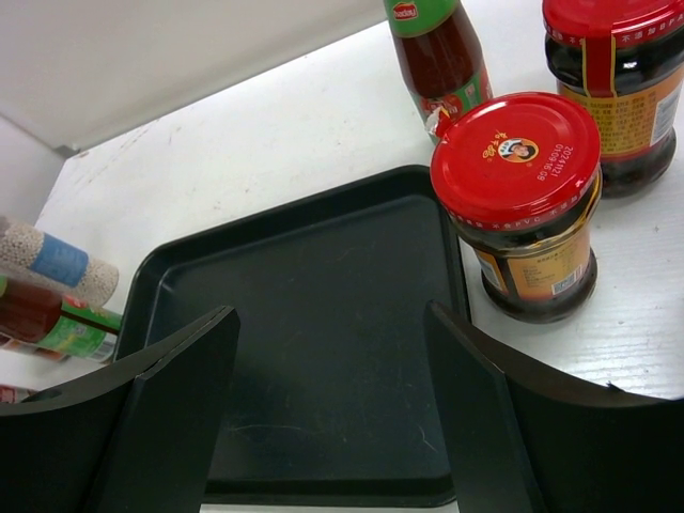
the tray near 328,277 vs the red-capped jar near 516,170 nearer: the red-capped jar
